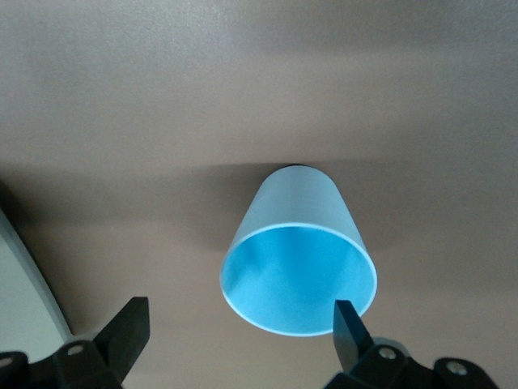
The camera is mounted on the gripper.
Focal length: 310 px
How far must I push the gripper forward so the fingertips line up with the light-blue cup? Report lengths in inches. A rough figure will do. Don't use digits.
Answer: Two inches.
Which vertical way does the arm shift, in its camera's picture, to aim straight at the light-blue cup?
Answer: Up.
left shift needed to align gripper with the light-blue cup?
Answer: No.
